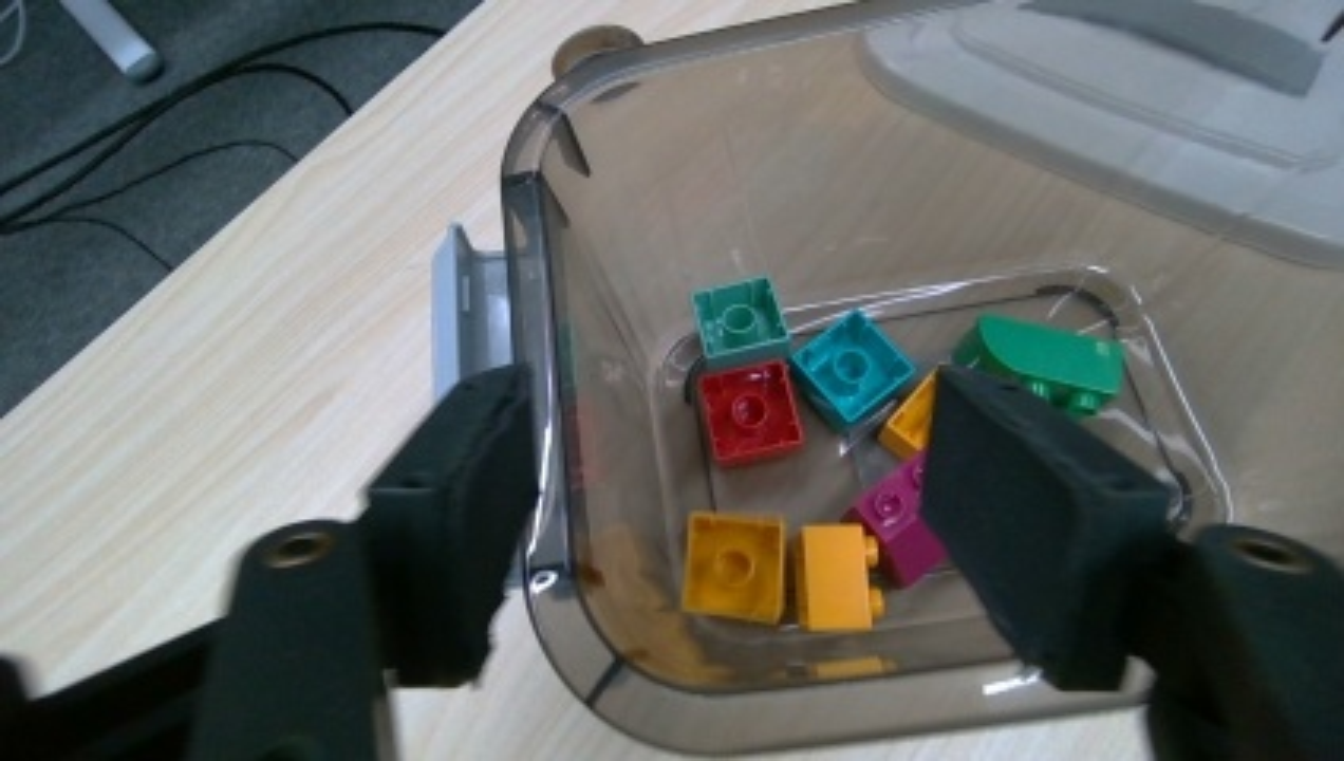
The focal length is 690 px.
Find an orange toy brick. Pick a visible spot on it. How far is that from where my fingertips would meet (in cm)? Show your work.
Where the fingertips would meet: pixel (730, 426), depth: about 11.4 cm
Orange toy brick: pixel (841, 604), depth: about 20.9 cm
Ahead = object depth - fingertip depth = 20.9 - 11.4 = 9.5 cm
Right of the fingertips: about 4.2 cm
Down from the fingertips: about 6.0 cm
Distance = sqrt(ahead^2 + right^2 + down^2) = sqrt(9.5^2 + 4.2^2 + 6.0^2) = 12.0 cm
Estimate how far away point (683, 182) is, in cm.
21.2
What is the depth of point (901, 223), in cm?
25.2
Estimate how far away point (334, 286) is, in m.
0.320
